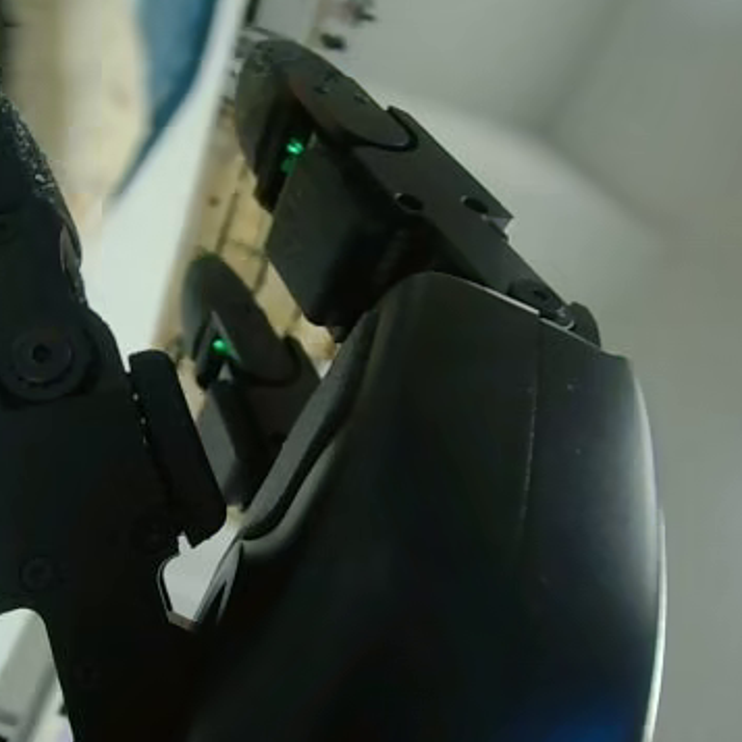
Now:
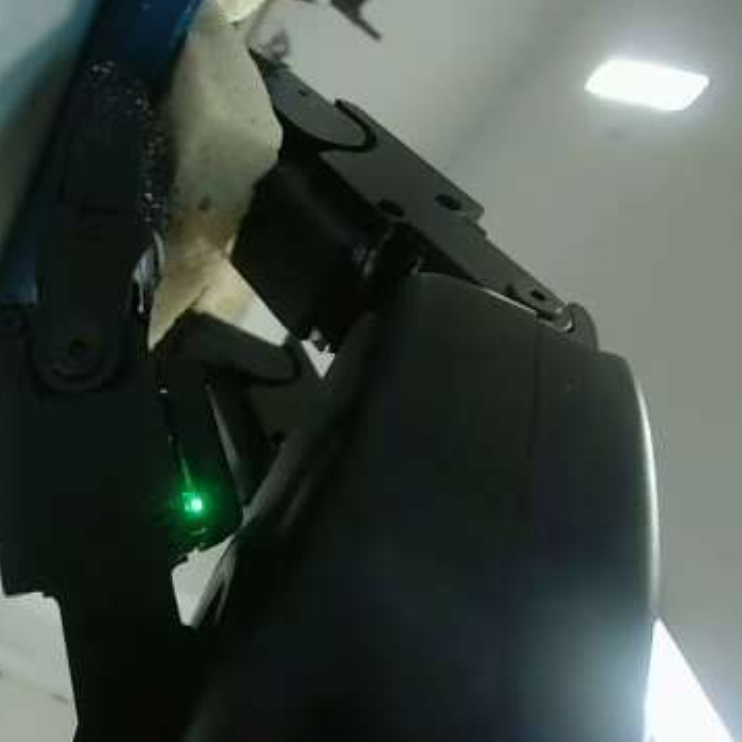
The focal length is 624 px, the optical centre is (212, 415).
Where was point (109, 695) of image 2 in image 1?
on the gripper
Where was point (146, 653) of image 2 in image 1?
on the gripper
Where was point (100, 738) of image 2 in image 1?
on the gripper
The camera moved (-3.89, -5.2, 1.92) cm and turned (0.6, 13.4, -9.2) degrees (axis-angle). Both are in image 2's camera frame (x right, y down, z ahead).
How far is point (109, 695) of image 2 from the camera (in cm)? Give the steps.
Match in image 1: it moves with the camera, so can't triangulate
Depth ≈ 6.9 cm
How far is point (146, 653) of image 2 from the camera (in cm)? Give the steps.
Match in image 1: it moves with the camera, so can't triangulate
Depth ≈ 7.0 cm
